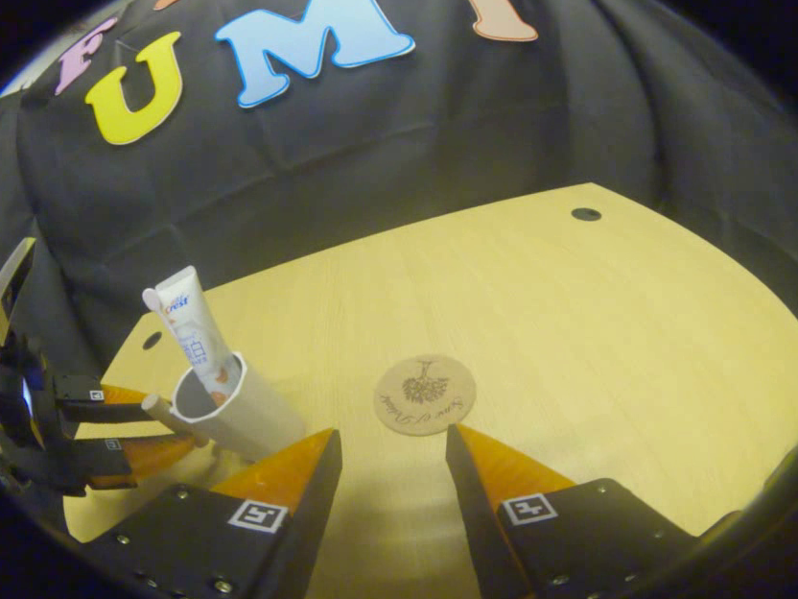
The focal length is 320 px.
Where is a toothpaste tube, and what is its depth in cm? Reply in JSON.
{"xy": [175, 299], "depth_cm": 18.1}
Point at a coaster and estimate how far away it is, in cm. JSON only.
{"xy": [426, 388], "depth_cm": 27.8}
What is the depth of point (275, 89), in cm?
41.9
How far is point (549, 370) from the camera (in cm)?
24.7
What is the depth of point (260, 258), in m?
0.658
